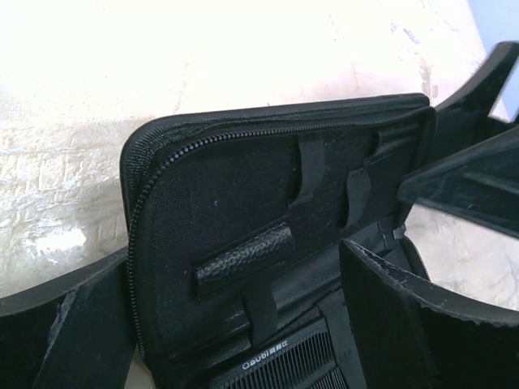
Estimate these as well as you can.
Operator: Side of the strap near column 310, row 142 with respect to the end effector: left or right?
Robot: right
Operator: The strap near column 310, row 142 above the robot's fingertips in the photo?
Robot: yes
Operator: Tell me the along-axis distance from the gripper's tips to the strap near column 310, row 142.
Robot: 0.042 m
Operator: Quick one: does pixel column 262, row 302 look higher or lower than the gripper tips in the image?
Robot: lower
